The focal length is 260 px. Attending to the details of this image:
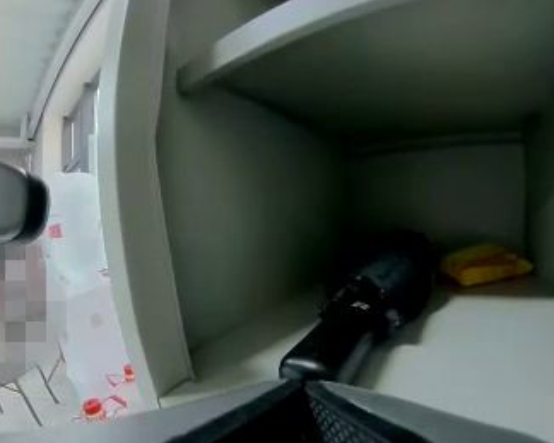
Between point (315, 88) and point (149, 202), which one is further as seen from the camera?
point (315, 88)

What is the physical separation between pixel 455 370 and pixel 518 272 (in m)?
0.233

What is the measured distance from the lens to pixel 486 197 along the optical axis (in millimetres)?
319

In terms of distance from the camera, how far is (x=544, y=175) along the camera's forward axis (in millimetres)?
214

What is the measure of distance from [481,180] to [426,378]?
34.2cm

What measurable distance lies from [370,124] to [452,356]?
0.280 m

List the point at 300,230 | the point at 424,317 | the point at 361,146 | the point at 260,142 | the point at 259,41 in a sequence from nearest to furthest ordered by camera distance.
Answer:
the point at 259,41
the point at 424,317
the point at 260,142
the point at 300,230
the point at 361,146

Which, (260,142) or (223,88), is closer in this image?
(223,88)

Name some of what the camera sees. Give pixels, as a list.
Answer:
- black folded umbrella [370,298]

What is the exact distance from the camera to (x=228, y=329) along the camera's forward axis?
20.8cm

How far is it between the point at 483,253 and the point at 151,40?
391mm

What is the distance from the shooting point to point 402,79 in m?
0.179

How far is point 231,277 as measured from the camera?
216 mm

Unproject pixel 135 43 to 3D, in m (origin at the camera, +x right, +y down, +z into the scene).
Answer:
(-0.078, -0.098, 0.123)

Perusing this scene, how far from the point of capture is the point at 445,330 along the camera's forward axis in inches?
6.45

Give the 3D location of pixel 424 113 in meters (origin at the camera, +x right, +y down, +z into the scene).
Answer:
(0.164, -0.128, 0.259)

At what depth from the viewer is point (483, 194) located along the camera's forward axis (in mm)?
322

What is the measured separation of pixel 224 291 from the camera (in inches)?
8.22
